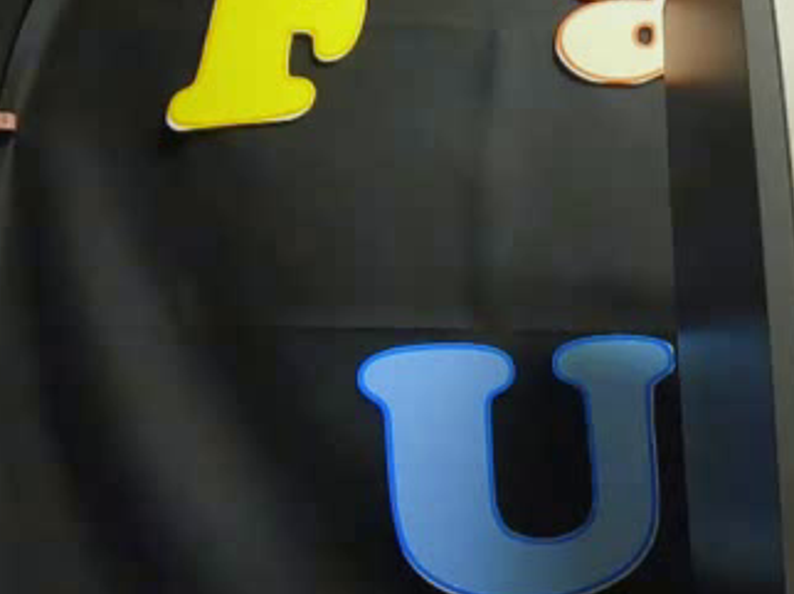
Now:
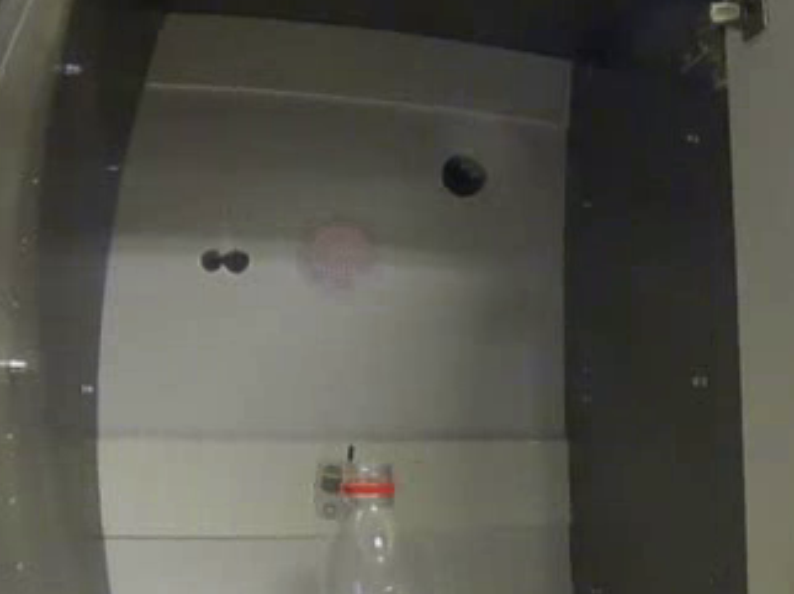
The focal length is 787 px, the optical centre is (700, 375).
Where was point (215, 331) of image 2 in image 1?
hidden
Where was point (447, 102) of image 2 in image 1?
out of view
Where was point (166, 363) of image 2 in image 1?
hidden
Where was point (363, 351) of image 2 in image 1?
out of view
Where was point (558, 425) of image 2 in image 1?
out of view
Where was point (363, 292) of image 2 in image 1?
out of view
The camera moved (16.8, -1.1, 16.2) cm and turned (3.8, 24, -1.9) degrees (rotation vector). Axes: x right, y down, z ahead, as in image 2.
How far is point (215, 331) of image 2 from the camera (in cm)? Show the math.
Same point in image 1: hidden, so can't triangulate
Estimated depth ≈ 50.2 cm
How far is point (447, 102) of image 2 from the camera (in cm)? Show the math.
Same point in image 1: out of view, so can't triangulate
Estimated depth ≈ 60.8 cm
